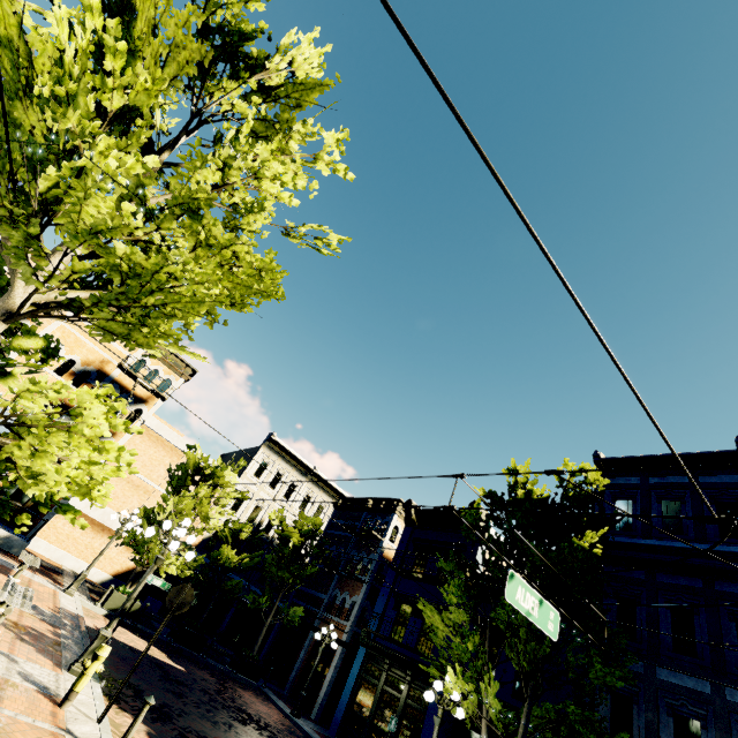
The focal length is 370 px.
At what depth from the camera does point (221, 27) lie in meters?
5.48

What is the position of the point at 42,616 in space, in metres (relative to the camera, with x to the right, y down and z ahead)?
(-9.43, 7.14, 10.65)

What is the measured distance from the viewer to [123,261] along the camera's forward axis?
4363 millimetres

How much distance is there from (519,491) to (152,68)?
48.2 ft

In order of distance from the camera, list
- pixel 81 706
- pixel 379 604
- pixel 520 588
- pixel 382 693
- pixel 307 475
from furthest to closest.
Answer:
pixel 307 475 → pixel 379 604 → pixel 382 693 → pixel 81 706 → pixel 520 588

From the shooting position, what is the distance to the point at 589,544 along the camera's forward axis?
38.9ft

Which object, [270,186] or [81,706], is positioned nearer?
[270,186]

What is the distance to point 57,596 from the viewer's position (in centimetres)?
1370

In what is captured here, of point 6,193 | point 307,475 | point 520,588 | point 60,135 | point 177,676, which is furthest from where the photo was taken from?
point 307,475

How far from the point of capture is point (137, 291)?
15.5 feet

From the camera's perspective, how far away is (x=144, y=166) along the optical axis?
436 cm

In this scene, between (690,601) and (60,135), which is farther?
(690,601)

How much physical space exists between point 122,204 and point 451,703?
48.7ft

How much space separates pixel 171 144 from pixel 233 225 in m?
1.66

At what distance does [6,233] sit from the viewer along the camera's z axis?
373cm

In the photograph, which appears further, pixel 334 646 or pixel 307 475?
pixel 307 475

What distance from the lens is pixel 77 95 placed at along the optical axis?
379 cm

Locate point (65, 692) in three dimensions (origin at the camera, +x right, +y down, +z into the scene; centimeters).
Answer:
(-596, 634, 723)

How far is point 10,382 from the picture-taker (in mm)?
5297

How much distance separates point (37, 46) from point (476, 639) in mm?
15139

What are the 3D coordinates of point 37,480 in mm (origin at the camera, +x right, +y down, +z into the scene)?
(-3780, 1269, 4207)

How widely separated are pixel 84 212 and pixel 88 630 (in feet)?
49.2

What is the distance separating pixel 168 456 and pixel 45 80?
26.3 metres
